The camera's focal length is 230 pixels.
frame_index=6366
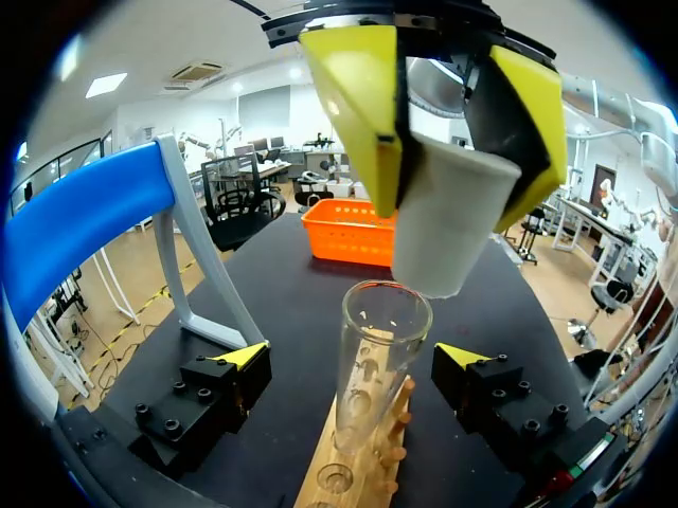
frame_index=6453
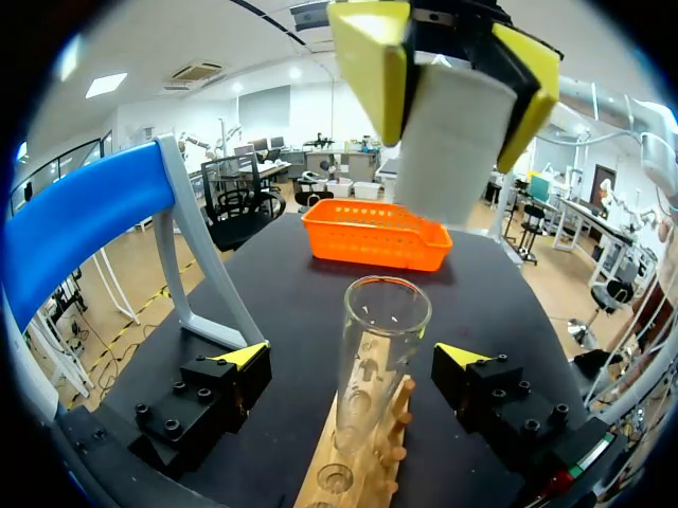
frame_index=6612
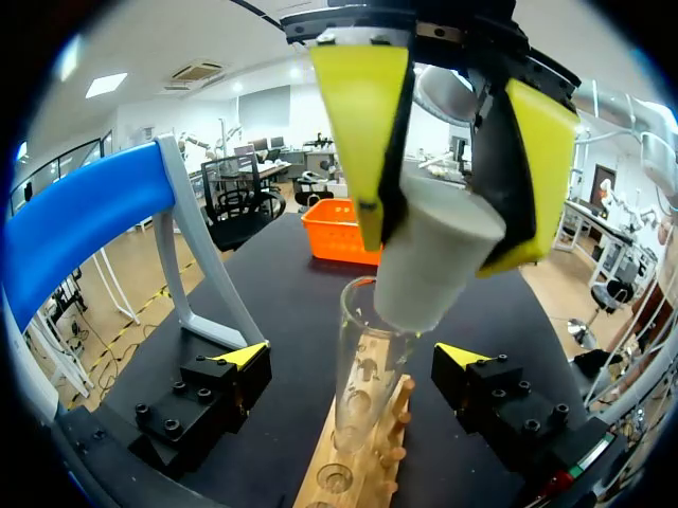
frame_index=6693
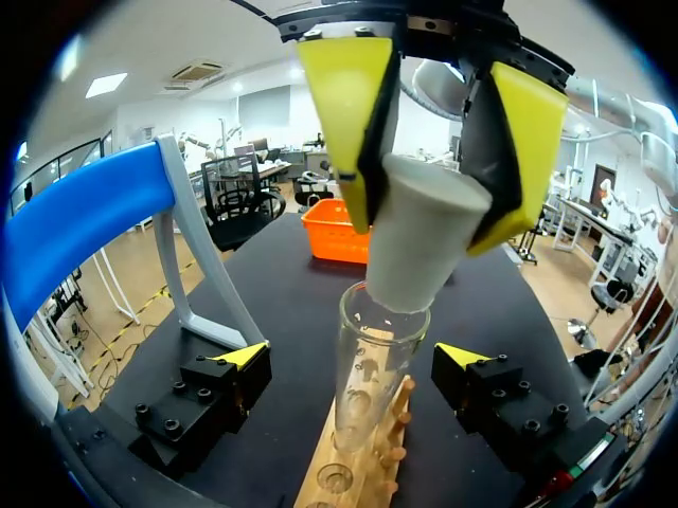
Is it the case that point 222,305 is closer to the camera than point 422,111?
Yes.
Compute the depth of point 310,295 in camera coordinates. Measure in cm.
36.9 centimetres.
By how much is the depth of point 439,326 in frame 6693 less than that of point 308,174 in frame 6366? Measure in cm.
218.2 centimetres.
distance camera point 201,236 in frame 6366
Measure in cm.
18.0 centimetres.
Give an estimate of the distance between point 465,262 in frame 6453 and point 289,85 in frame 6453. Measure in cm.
588.2 centimetres.
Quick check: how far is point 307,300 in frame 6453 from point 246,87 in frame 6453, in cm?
574.9 centimetres.
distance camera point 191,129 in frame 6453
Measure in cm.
338.6 centimetres.
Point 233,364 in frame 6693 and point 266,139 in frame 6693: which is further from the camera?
Point 266,139 in frame 6693.
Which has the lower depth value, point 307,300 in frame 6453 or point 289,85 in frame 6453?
Point 307,300 in frame 6453.
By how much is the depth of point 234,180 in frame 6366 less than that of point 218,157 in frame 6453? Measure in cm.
57.9 centimetres.
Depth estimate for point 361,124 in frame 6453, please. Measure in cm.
434.2 centimetres.
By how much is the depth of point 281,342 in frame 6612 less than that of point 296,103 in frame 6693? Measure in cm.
400.2 centimetres.
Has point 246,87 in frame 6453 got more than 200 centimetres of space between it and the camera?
Yes.
